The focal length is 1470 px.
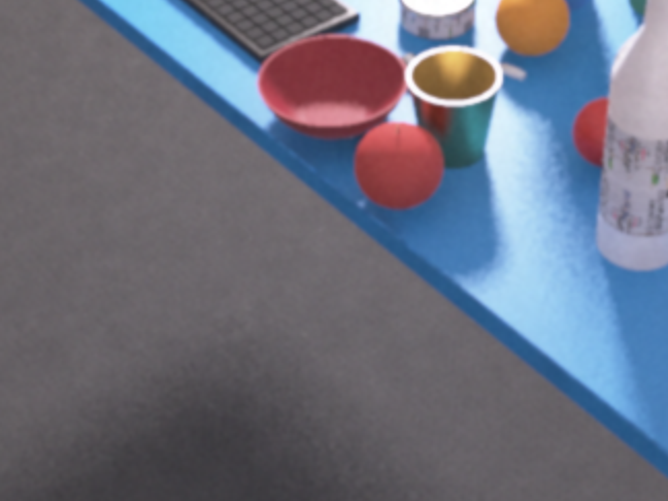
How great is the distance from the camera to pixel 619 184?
49.09 inches

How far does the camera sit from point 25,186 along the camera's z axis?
9.380 ft

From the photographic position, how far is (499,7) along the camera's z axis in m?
1.514

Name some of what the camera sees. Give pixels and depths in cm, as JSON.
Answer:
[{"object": "cup", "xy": [454, 83], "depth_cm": 142.6}, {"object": "bottle", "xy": [650, 128], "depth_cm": 119.1}]

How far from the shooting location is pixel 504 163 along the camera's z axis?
4.645ft

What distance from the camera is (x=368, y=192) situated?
1.349 meters

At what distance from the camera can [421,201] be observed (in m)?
1.350

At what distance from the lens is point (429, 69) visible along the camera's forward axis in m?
1.410
